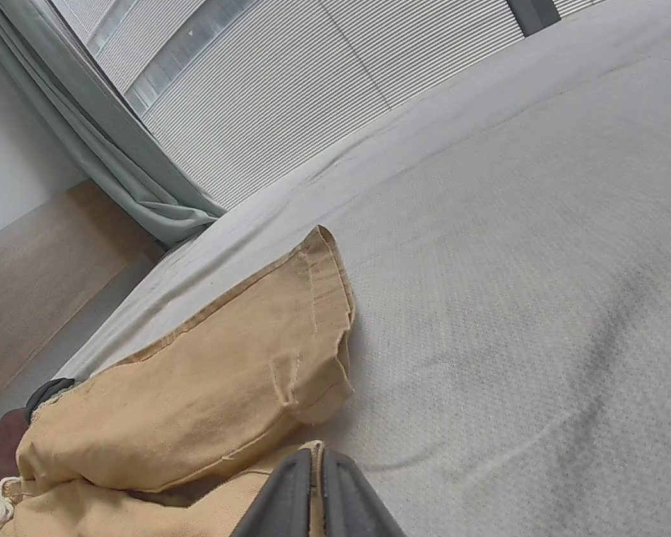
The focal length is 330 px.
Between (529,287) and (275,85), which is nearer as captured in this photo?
(529,287)

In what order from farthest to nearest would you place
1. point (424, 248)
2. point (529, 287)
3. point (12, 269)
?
point (12, 269) → point (424, 248) → point (529, 287)

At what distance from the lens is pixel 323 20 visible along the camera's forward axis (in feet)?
2.867

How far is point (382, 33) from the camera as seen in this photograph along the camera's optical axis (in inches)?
34.20

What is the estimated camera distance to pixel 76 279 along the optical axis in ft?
3.138

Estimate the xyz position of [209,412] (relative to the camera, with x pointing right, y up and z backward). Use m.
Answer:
(-0.049, -0.056, -0.118)

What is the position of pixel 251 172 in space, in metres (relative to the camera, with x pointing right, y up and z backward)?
(-0.310, 0.360, -1.186)

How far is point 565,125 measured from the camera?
0.226 m

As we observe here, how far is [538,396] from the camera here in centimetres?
9.2

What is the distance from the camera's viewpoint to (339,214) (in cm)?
37.1

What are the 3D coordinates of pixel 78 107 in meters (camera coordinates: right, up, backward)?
(-0.955, 0.619, -0.966)

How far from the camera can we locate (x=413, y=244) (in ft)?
0.726

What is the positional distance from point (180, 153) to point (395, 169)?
1.088 m

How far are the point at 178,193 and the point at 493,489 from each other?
1.317 m

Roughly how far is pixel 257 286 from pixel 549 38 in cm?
76.1

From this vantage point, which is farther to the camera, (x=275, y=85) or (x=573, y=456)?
(x=275, y=85)

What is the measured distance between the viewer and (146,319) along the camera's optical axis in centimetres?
51.0

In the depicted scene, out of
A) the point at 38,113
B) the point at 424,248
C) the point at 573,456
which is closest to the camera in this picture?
the point at 573,456

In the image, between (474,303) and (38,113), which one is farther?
(38,113)

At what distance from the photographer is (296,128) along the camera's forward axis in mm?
1074

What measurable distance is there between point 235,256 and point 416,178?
0.974 ft

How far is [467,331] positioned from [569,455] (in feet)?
0.216
